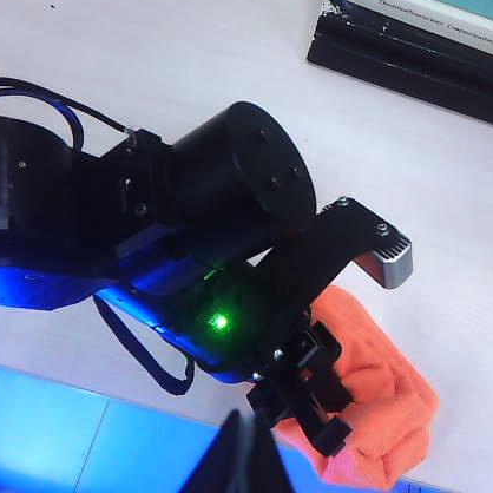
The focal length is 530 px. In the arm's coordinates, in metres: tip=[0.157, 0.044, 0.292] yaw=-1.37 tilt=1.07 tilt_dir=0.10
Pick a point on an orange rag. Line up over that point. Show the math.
Orange rag: pixel (385, 398)
Where the gripper would land: (204, 481)
Error right in the image ~ 0.106 m
Error up in the image ~ 0.048 m
Image right, in the arm's axes = (cos(yaw), sin(yaw)) = (cos(-1.37), sin(-1.37)) = (0.199, -0.980)
Image up, in the arm's axes = (-sin(yaw), cos(yaw)) = (0.980, 0.199)
Move = error right * image right + error up * image up = 0.106 * (0.199, -0.980) + 0.048 * (0.980, 0.199) = (0.068, -0.094) m
Target = tip + move = (0.157, 0.044) + (0.068, -0.094) = (0.225, -0.050) m
Distance to move = sqrt(0.068**2 + (-0.094)**2) = 0.116 m
Already lined up (within 0.02 m)? 0.116 >= 0.02, so no
